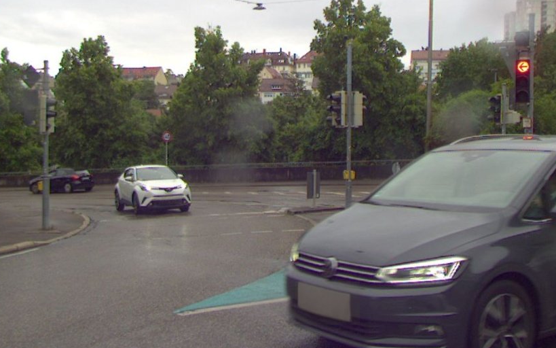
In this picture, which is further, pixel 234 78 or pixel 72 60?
pixel 72 60

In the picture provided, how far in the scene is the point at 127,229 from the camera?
15244 millimetres

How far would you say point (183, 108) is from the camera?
40.2 m

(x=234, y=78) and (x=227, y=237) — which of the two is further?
(x=234, y=78)

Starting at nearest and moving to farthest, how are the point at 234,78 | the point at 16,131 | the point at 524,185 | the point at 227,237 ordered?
the point at 524,185
the point at 227,237
the point at 234,78
the point at 16,131

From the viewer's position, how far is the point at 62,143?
45.6 m

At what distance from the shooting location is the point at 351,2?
1438 inches

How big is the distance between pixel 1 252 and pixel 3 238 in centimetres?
163

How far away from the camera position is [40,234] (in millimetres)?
14115

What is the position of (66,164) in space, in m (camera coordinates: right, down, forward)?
(-14.90, -0.68, 46.42)

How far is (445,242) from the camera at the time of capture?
479 centimetres

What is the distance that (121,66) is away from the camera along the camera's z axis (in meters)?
47.2

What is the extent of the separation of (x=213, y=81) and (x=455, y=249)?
38027 mm

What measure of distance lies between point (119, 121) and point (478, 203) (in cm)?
4108

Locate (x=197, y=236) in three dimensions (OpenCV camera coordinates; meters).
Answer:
(-1.59, 1.18, 13.08)

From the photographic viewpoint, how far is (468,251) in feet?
15.5

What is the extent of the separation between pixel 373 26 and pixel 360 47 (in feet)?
5.44

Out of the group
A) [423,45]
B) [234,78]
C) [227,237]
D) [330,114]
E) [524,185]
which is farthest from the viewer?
[234,78]

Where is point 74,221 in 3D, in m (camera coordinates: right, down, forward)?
(-5.37, 1.21, 17.47)

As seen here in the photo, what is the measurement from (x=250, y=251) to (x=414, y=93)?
25.0 meters

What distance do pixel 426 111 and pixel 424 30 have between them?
3924 mm

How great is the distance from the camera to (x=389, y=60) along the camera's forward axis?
35.1 m

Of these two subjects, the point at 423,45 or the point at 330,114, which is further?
the point at 423,45
